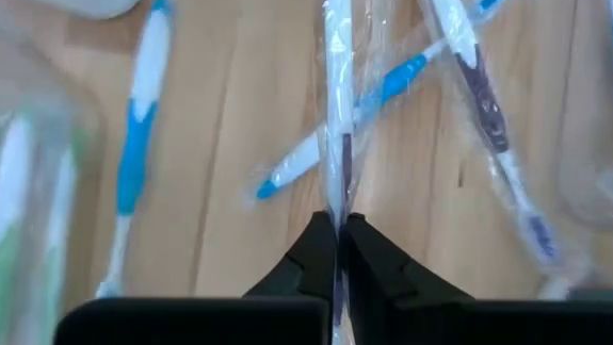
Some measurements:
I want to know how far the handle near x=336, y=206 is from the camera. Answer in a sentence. Judging by eye, the handle near x=336, y=206 is 104 mm from the camera.
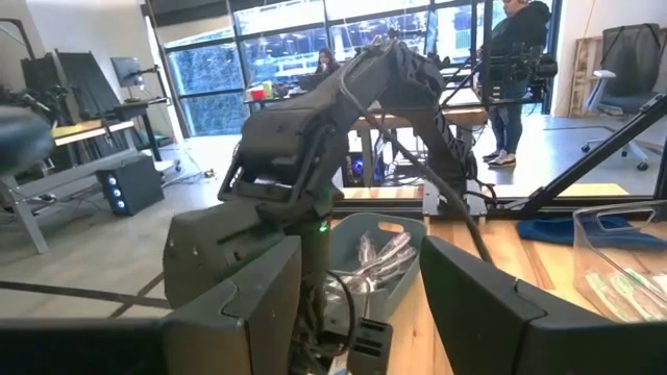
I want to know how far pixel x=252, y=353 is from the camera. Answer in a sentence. Judging by eye, pixel x=252, y=353 is 59 mm from the camera.
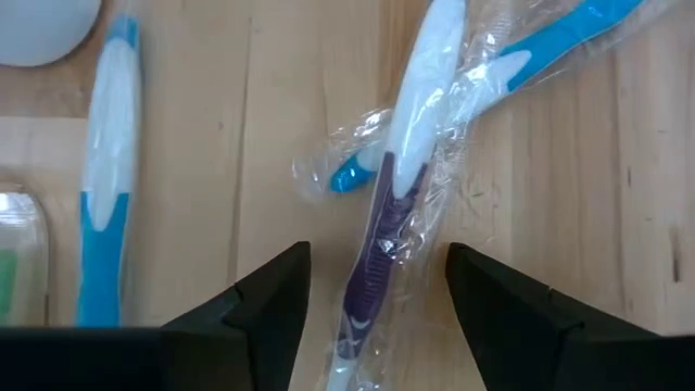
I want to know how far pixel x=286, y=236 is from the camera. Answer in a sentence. Judging by eye, pixel x=286, y=236 is 112 mm from the camera.
